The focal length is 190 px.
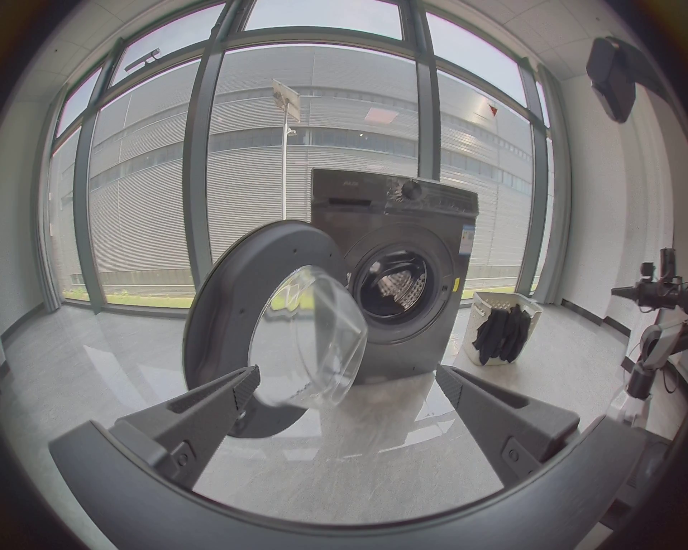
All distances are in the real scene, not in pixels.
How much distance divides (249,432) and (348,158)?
1260 mm

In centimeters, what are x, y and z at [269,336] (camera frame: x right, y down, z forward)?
(-11.0, 9.2, 25.8)

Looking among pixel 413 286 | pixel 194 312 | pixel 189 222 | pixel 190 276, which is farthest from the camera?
pixel 190 276

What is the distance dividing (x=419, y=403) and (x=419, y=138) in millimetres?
1480

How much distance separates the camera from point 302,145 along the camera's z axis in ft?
3.139

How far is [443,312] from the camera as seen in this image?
0.681 metres

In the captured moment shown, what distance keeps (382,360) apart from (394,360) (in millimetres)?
54

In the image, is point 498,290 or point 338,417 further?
point 498,290

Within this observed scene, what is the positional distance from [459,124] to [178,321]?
252.7 cm

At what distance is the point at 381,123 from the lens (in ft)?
3.160

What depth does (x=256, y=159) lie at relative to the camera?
0.948 m

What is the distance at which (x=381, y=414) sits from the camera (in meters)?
0.611

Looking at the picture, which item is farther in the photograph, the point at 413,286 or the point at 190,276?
the point at 190,276

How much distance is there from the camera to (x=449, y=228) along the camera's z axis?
1.875ft

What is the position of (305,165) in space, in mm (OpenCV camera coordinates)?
(-225, -652, 998)

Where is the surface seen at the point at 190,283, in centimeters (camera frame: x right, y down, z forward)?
(-107.8, 5.8, 107.7)

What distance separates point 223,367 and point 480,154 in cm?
184.9

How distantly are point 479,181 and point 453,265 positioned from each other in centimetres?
110.0

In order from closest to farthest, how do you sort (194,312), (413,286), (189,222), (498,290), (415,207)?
(194,312)
(415,207)
(413,286)
(189,222)
(498,290)

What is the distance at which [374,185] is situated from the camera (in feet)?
1.618

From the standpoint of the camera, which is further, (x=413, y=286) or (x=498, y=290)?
(x=498, y=290)

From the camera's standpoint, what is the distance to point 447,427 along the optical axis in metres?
0.524

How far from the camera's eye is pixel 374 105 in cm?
91.6
